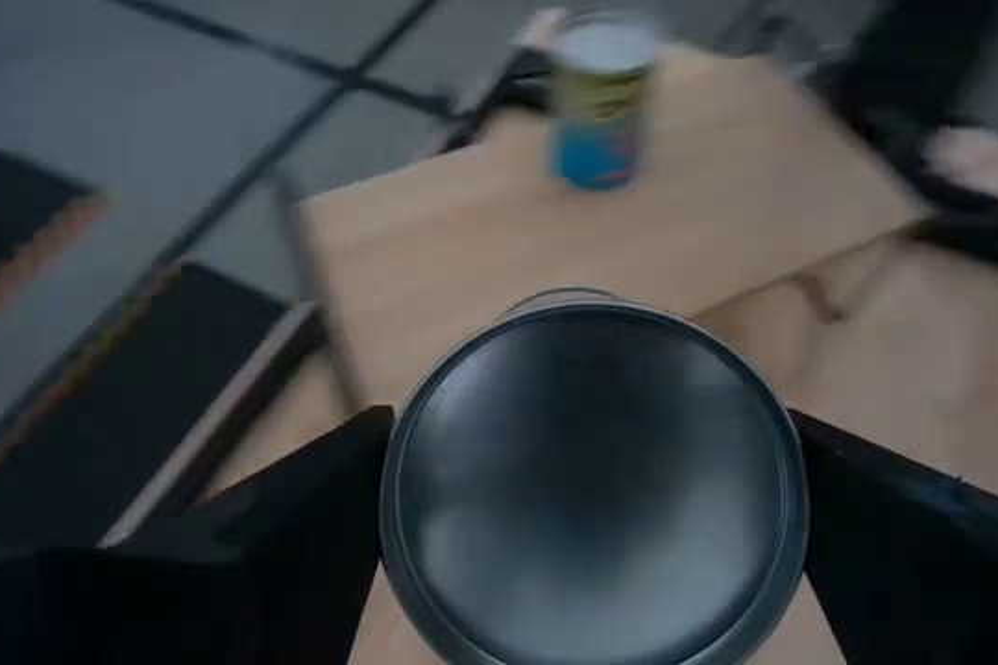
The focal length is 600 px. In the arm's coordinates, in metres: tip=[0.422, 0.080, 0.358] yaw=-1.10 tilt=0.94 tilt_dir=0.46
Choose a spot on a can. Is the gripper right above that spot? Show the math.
Can: at (590, 484)
Going straight down, the gripper lands at: (595, 443)
Offset right in the image ≈ -0.003 m
Offset up in the image ≈ -0.012 m
Image right, in the arm's axes = (cos(yaw), sin(yaw)) = (cos(-1.10), sin(-1.10)) = (0.454, -0.891)
Image up, in the arm's axes = (-sin(yaw), cos(yaw)) = (0.891, 0.454)
Move = offset right × image right + offset up × image up = -0.003 × (0.454, -0.891) + (-0.012) × (0.891, 0.454) = (-0.012, -0.003) m
Goal = tip + move = (0.422, 0.080) + (-0.012, -0.003) = (0.410, 0.077) m
Length of the move = √((-0.012)² + (-0.003)²) = 0.012 m
Lined up (within 0.02 m)? 0.012 < 0.02, so yes
